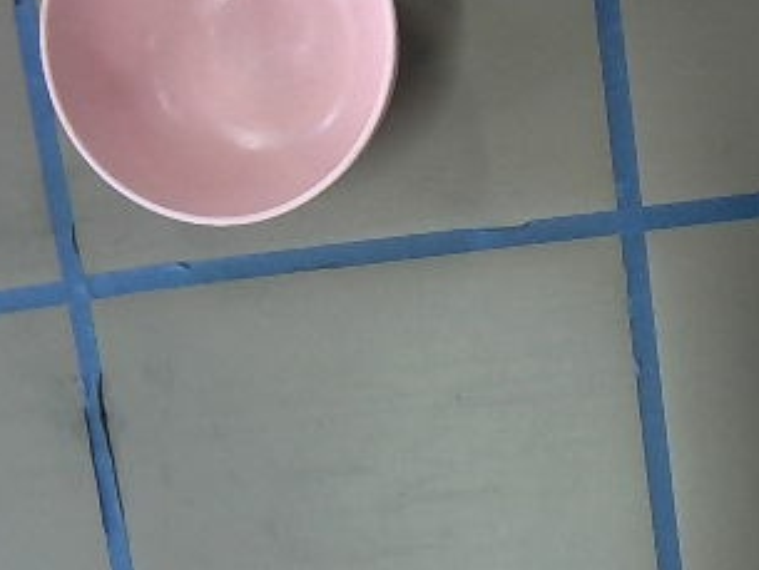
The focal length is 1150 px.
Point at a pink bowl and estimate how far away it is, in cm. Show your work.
Location: (220, 41)
Edges: (42, 51), (394, 16)
Size in the image = sqrt((394 - 42)^2 + (51 - 16)^2) = 354 px
Real size: about 13.4 cm
Distance from the camera = focal length * real size / size in the image = 1150 * 13.4 / 354 = 43.5 cm
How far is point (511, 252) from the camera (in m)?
0.464
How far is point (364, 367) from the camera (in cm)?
47.9
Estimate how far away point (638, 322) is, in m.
0.460
